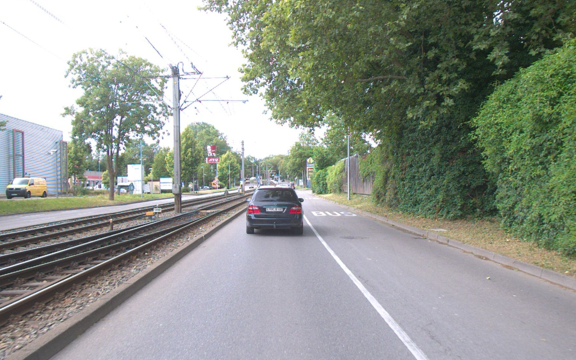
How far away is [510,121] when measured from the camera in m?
12.2

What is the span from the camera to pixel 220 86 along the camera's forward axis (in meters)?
29.7

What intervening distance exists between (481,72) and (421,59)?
8.29 feet

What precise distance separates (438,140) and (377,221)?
15.9 ft

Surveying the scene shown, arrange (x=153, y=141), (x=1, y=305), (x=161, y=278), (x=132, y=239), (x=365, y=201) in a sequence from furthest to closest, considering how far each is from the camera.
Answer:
(x=153, y=141)
(x=365, y=201)
(x=132, y=239)
(x=161, y=278)
(x=1, y=305)

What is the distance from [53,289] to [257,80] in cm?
1724

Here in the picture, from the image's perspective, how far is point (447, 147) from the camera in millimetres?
18802

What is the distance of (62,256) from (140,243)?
275 centimetres

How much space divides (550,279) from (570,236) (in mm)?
1211

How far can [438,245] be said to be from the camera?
1372cm

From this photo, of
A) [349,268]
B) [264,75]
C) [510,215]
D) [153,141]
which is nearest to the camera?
[349,268]

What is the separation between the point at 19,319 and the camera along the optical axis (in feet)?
19.2

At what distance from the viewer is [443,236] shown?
1483 centimetres

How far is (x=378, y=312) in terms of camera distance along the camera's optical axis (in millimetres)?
6488

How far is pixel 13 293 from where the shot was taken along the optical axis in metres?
7.60

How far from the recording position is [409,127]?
2222cm

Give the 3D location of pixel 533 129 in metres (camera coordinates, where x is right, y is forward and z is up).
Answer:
(5.33, 11.54, 1.05)

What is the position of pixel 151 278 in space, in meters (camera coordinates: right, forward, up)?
(-2.14, 8.33, -1.48)

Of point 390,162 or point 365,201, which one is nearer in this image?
point 390,162

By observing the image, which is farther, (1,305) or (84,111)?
(84,111)

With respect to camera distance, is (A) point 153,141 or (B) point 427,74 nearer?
(B) point 427,74

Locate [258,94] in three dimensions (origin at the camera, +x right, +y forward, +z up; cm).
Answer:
(-129, 2322, 354)

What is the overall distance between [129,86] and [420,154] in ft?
122
